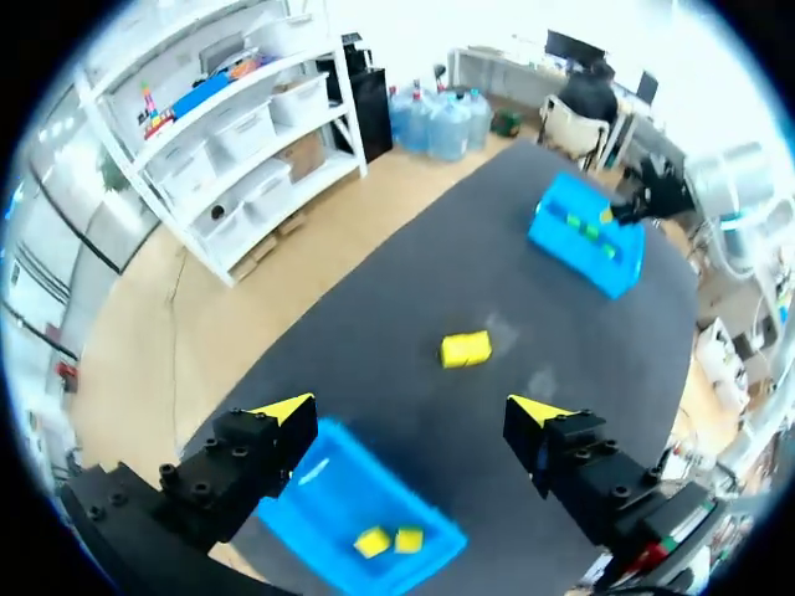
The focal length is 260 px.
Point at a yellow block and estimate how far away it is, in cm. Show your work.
Position in the image: (465, 348)
Opposite edges: (441, 353), (489, 346)
Size in the image = √((489 - 441)² + (353 - 346)²) = 49 px
Real size ≈ 6.7 cm
Depth = focal length · real size / size in the image = 260 · 6.7 / 49 = 35.6 cm
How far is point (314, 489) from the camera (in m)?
0.281
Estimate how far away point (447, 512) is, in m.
0.267
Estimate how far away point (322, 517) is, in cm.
26.1
